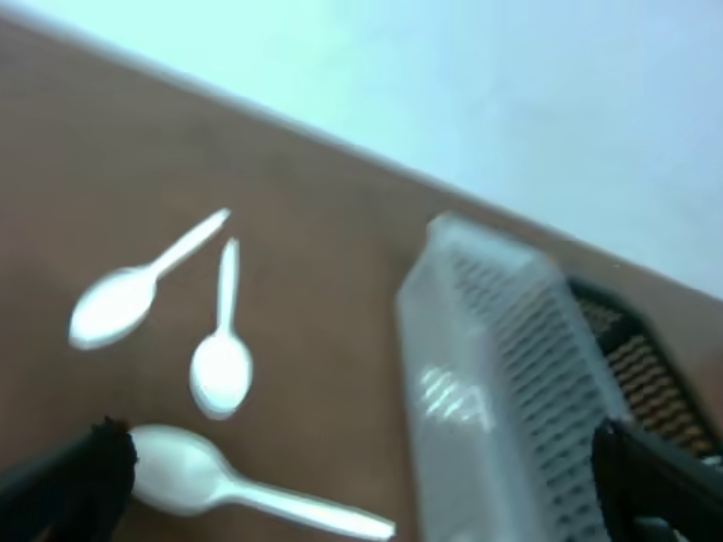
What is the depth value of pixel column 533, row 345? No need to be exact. ~43 cm.
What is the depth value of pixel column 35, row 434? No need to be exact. ~25 cm.
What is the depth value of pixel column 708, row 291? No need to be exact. ~90 cm.
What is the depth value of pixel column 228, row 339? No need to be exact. ~34 cm.
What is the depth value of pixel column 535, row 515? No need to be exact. ~36 cm.
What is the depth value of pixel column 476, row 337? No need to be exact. ~48 cm.
